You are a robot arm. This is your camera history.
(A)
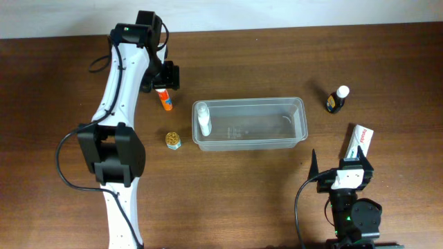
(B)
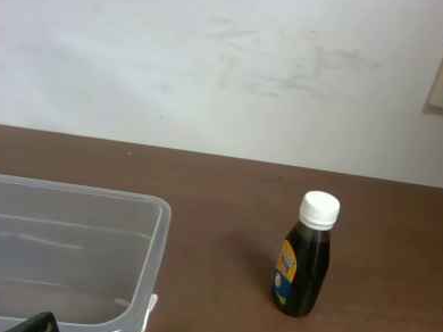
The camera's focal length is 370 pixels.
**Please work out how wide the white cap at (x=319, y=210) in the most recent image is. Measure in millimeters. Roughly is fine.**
30 millimeters

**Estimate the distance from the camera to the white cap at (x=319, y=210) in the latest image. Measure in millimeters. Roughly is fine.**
292 millimeters

